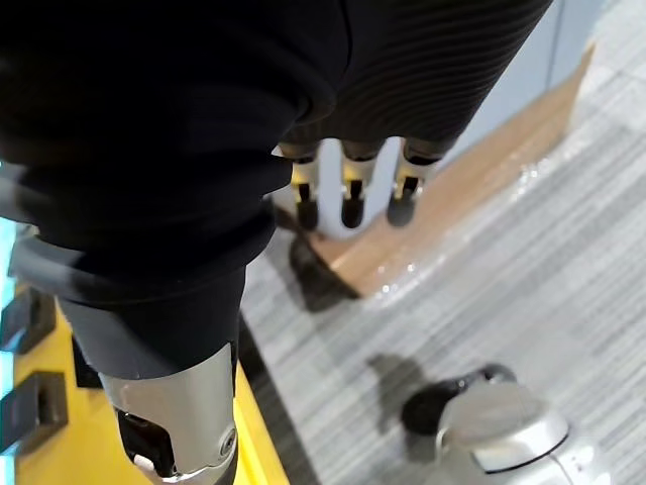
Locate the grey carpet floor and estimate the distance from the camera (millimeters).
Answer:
(504,303), 536 millimeters

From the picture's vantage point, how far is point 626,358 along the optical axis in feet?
1.506

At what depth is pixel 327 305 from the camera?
2.138 feet

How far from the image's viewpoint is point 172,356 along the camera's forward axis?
6.9cm

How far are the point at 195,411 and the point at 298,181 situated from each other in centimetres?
9.3

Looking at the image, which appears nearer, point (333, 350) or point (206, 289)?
point (206, 289)

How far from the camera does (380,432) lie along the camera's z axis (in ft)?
1.791

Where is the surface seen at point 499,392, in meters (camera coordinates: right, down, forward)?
(0.158, 0.117, 0.266)

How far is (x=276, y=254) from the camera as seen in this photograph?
2.435ft

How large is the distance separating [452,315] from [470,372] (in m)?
0.097

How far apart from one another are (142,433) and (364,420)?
0.563 meters

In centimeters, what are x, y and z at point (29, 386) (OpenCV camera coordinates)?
(-51.4, 23.0, 53.5)

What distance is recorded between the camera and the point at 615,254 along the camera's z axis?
50.2 cm

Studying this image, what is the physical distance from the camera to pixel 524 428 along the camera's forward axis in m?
0.207

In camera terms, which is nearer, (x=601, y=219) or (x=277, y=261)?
(x=601, y=219)

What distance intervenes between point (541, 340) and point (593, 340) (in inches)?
2.80

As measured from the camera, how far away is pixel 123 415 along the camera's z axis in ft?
0.243

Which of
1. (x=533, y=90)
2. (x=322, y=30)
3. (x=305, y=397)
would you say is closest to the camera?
(x=322, y=30)
